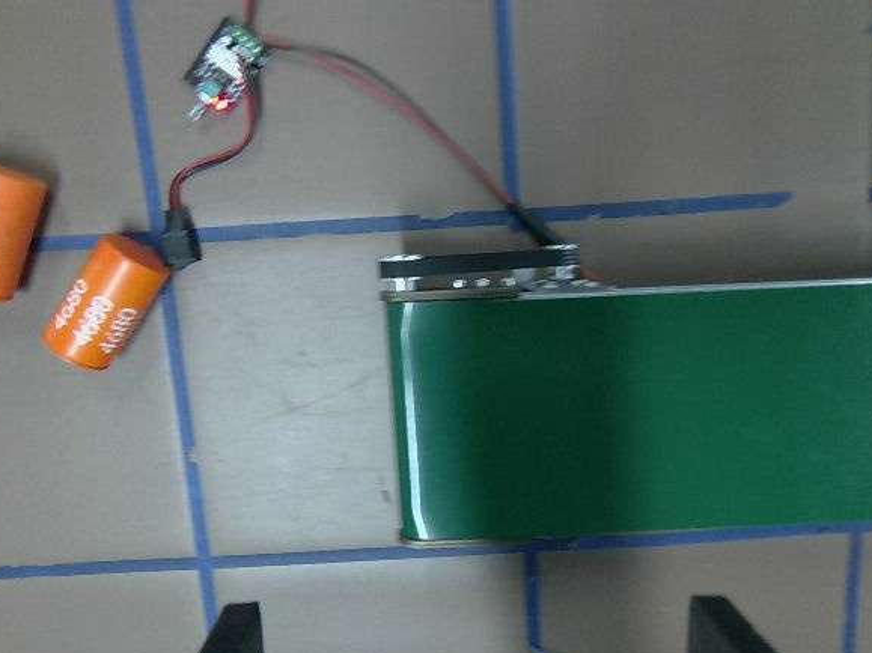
> How far from the camera would you say the orange cylinder near column 115, row 289 is? Report lengths in millimetres.
424
> how far to the black connector near column 178, row 239 from the fingertips
Report lengths in millimetres.
358
> To point the jaws dead-on at the orange cylinder near column 115, row 289, how much should they move horizontally and vertically in the gripper's own frame? Report lengths in millimetres. Use signs: + is left and up.
(197, 72)
